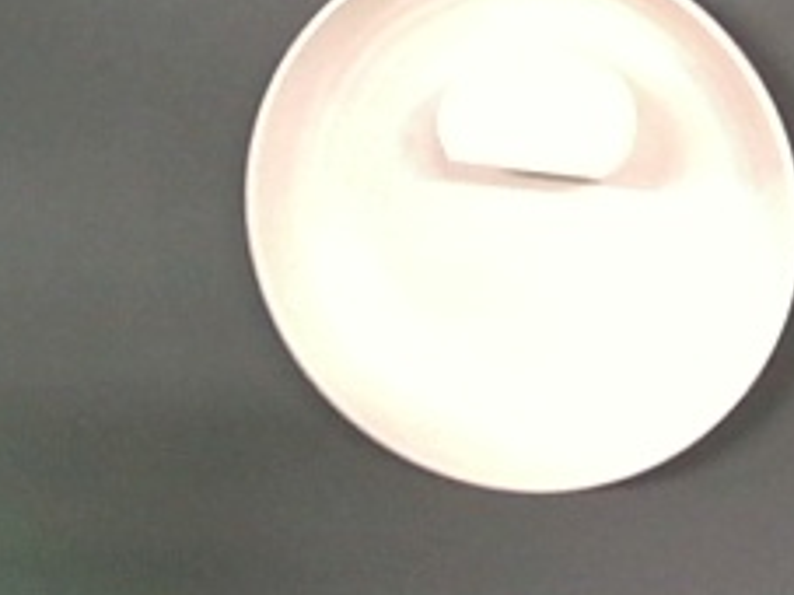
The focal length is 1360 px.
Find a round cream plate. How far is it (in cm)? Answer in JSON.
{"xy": [522, 180], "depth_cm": 47.8}
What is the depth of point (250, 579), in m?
0.55
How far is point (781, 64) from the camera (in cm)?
46.3
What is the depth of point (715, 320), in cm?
46.8
